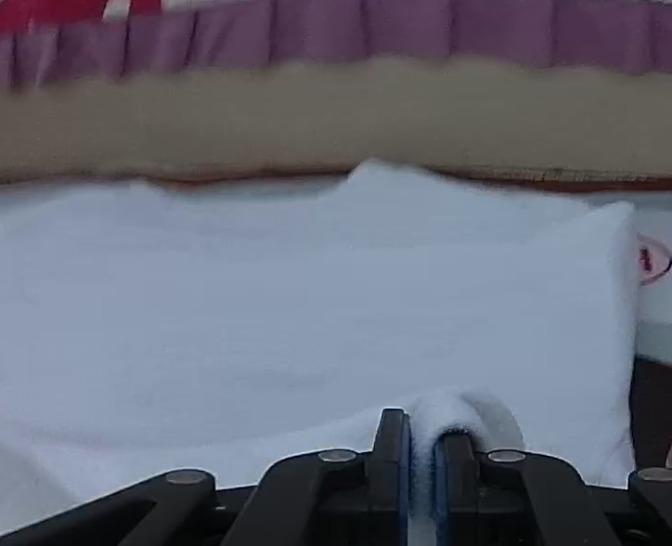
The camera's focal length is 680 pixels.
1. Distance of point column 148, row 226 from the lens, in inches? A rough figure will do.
Close to 17 inches.
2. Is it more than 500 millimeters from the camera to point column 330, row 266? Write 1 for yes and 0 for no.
0
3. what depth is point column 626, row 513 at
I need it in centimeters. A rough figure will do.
8 centimeters or so.
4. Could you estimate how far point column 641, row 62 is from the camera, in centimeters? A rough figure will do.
It's about 37 centimeters away.
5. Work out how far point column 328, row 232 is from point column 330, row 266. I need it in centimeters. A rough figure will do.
My estimate is 4 centimeters.
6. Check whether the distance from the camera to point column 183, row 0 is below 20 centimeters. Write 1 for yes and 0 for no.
0
